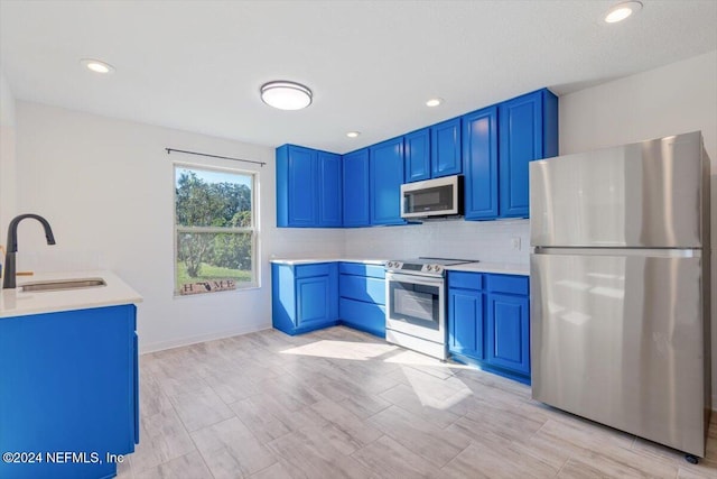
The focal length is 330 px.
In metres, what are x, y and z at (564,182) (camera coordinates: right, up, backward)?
(1.36, 0.38, -2.15)

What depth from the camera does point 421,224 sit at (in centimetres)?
410

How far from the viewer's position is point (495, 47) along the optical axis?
213 centimetres

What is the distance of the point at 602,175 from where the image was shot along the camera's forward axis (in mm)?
1980

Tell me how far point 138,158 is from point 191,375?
2.28 metres

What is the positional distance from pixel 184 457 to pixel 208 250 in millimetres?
2552

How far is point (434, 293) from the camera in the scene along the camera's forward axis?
125 inches

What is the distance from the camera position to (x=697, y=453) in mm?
1690

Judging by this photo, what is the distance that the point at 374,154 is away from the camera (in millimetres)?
4316

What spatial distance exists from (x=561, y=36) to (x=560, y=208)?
3.49 feet

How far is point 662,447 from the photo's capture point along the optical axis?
184 centimetres

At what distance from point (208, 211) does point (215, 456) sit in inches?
111

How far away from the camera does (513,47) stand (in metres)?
2.13

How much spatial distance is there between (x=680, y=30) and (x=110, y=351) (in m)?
3.72

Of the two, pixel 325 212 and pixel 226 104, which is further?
pixel 325 212

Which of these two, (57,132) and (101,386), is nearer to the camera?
(101,386)

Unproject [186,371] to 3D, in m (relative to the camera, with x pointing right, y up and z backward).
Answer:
(-1.55, -1.19, -2.93)

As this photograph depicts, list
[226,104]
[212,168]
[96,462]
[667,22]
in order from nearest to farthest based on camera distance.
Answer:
[96,462] < [667,22] < [226,104] < [212,168]

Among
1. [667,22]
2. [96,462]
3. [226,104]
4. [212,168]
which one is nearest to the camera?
[96,462]

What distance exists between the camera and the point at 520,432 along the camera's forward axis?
1.98 metres

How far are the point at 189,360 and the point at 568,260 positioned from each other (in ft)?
11.1

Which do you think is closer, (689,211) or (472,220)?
(689,211)

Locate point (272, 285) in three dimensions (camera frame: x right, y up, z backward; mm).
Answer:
(-1156, -620, -4387)
